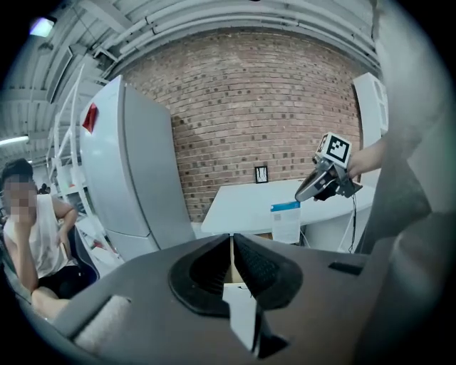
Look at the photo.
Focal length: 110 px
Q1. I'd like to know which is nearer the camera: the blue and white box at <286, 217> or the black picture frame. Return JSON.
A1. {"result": "blue and white box"}

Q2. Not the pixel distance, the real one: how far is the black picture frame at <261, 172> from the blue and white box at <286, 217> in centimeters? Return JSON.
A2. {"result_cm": 70.4}

